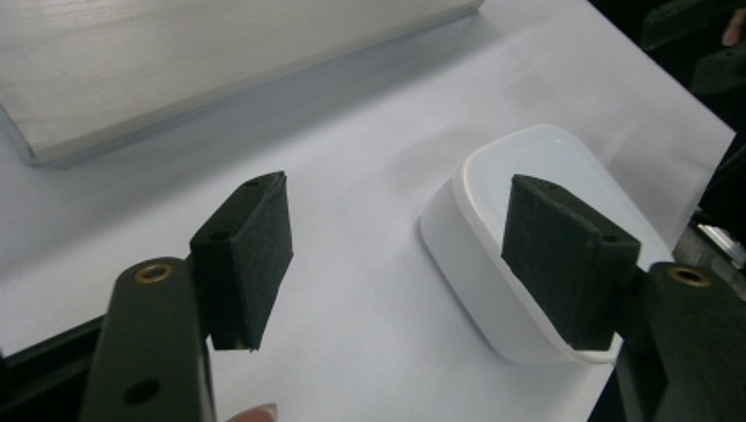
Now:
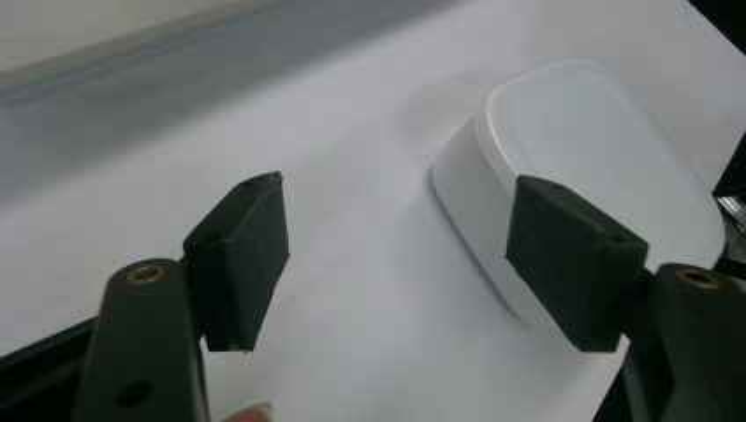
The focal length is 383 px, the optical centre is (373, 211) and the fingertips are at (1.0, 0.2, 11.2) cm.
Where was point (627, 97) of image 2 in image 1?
[589, 159]
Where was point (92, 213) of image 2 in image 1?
[120, 263]
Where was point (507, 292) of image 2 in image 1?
[489, 331]
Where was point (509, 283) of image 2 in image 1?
[490, 322]
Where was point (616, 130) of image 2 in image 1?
[580, 188]
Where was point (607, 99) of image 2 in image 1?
[572, 161]
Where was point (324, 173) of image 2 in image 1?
[323, 222]
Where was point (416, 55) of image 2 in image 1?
[405, 117]
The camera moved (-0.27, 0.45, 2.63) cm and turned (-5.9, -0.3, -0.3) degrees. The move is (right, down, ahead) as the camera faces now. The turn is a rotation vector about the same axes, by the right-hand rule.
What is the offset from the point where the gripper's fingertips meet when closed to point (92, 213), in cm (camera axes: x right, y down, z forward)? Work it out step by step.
Match in image 1: (120, 263)
Lens distortion: small
With the camera's turn undone = (120, 263) rotated by (5.9, 0.3, 0.3) degrees = (125, 222)
Disparity in x = 125 − 92 = 33 px
Pixels from centre = 125 − 373 = -248 px
Depth = (focal length × move right − pixels from centre × move ahead) ÷ disparity = (383 × (-0.27) − (-248) × 2.63) ÷ 33 = (-103.41 − (-652.24)) ÷ 33 = 548.83 ÷ 33 = 16.6 cm
Right of the camera = (x − centre x) × depth ÷ focal length = (92 − 373) × 16.6 ÷ 383 = -12.2 cm
Down from the camera = (y − centre y) × depth ÷ focal length = (213 − 211) × 16.6 ÷ 383 = 0.1 cm
From the fingertips = (right, down, depth) − fingertips = (-12.2, 0.1, 16.6) − (1.0, 0.2, 11.2) = (-13.2, -0.1, 5.4) cm
Between the fingers? no
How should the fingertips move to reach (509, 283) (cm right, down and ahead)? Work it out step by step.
Match in image 1: (490, 322)
Lens distortion: small
With the camera's turn undone = (490, 322) rotated by (5.9, 0.3, 0.3) degrees = (489, 281)
Disparity in x = 489 − 509 = -20 px
Pixels from centre = 489 − 373 = 116 px
Depth = (focal length × move right − pixels from centre × move ahead) ÷ disparity = (383 × (-0.27) − 116 × 2.63) ÷ (-20) = (-103.41 − 305.08) ÷ (-20) = -408.49 ÷ (-20) = 20.4 cm
Right of the camera = (x − centre x) × depth ÷ focal length = (509 − 373) × 20.4 ÷ 383 = 7.2 cm
Down from the camera = (y − centre y) × depth ÷ focal length = (283 − 211) × 20.4 ÷ 383 = 3.8 cm
From the fingertips = (right, down, depth) − fingertips = (7.2, 3.8, 20.4) − (1.0, 0.2, 11.2) = (6.2, 3.6, 9.2) cm
Between the fingers? no
